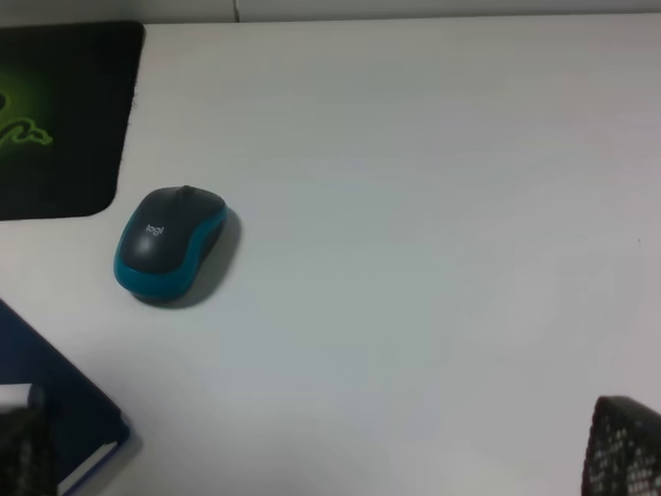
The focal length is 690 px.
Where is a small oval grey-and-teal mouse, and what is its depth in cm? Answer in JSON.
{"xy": [171, 244], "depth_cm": 43.0}
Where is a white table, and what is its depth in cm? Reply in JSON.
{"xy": [443, 229], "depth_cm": 46.6}
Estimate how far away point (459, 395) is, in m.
0.393
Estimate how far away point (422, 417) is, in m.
0.388
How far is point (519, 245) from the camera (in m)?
0.454
